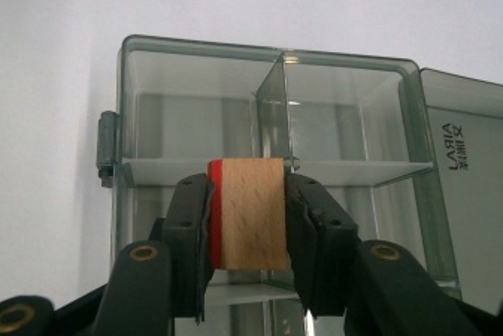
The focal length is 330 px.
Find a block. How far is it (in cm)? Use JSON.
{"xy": [247, 178], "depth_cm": 8.9}
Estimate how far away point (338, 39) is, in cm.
19.3
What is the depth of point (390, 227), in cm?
17.0
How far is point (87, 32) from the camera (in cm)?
16.4
